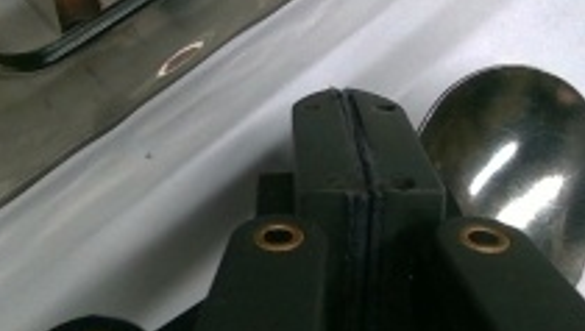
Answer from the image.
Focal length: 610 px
<question>Where along the depth axis is the point at column 218, row 285, counting from the camera?
a) 6.3 centimetres
b) 13.7 centimetres</question>
<answer>a) 6.3 centimetres</answer>
<question>Where along the depth axis is the spoon at column 516, row 157, counting from the camera?
a) 13.4 centimetres
b) 8.9 centimetres
c) 20.3 centimetres</question>
<answer>b) 8.9 centimetres</answer>
<question>Where along the depth axis is the point at column 552, row 246, counting from the camera?
a) 14.6 centimetres
b) 8.8 centimetres
c) 24.1 centimetres
d) 39.8 centimetres</question>
<answer>b) 8.8 centimetres</answer>
<question>Where along the depth axis is the point at column 115, row 229, counting from the camera?
a) 10.8 centimetres
b) 34.9 centimetres
c) 19.5 centimetres
d) 62.6 centimetres</question>
<answer>a) 10.8 centimetres</answer>
<question>Where along the depth axis is the point at column 366, row 198, counting from the camera?
a) 7.5 centimetres
b) 18.9 centimetres
c) 4.7 centimetres
d) 11.9 centimetres</question>
<answer>a) 7.5 centimetres</answer>
<question>Where along the depth axis is the point at column 154, row 1, counting from the camera?
a) 4.8 centimetres
b) 9.0 centimetres</question>
<answer>b) 9.0 centimetres</answer>
<question>Distance from camera to the point at column 424, row 321: does it exceed 4 centimetres?
a) No
b) Yes</question>
<answer>b) Yes</answer>
